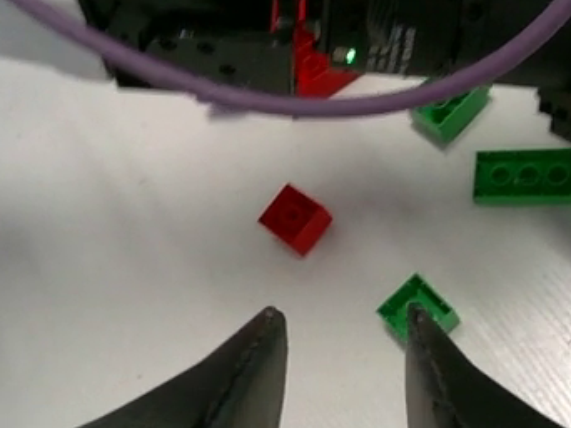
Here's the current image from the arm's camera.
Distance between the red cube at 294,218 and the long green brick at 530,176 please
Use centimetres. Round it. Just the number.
14

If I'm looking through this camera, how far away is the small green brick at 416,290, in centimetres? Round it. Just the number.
37

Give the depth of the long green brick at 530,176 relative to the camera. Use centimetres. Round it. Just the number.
38

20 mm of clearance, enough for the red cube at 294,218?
no

